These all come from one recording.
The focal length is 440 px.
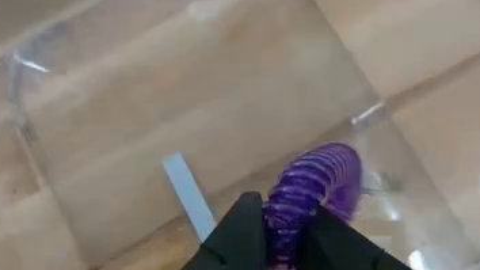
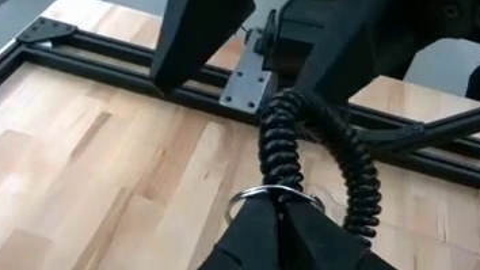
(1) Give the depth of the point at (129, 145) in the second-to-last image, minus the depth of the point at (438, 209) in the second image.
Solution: -31.3 centimeters
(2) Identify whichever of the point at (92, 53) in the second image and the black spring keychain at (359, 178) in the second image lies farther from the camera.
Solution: the point at (92, 53) in the second image
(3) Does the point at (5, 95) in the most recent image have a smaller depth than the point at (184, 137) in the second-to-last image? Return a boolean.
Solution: false
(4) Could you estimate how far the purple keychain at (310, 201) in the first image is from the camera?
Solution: 9.8 centimeters
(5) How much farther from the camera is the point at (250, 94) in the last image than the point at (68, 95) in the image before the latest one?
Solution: 37.6 centimeters
